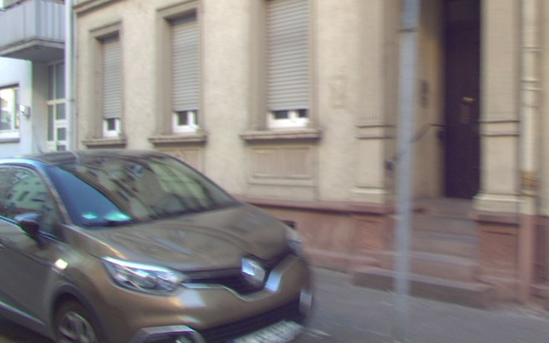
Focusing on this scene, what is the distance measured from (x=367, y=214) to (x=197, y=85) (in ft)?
13.9

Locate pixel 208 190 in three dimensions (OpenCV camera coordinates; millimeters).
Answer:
(-557, 159, 5440)

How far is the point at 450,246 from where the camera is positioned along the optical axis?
6.34m

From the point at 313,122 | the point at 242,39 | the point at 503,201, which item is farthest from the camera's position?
the point at 242,39

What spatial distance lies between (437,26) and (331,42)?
53.3 inches

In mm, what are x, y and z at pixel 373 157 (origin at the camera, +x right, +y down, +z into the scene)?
(1136, -161, 6943)

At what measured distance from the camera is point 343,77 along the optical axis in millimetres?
7368

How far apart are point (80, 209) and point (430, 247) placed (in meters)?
3.65

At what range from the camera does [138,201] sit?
613 centimetres

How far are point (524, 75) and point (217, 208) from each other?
313 cm

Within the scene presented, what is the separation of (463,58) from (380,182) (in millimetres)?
1940

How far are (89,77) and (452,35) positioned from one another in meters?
7.67

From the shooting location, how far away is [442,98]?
24.5 ft

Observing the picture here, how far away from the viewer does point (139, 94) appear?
1104 centimetres

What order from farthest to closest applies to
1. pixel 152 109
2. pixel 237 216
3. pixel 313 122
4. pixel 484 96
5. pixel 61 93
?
pixel 61 93 > pixel 152 109 > pixel 313 122 > pixel 484 96 > pixel 237 216

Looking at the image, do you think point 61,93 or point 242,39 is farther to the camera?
point 61,93

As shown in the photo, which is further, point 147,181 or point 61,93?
point 61,93

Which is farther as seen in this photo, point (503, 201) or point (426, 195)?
point (426, 195)

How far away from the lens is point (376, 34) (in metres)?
6.87

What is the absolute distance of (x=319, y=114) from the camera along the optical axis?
303 inches

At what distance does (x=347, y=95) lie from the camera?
735cm

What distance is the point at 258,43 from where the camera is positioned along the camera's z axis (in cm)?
866

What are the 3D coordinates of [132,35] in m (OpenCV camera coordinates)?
(-2.45, -2.32, 11.19)
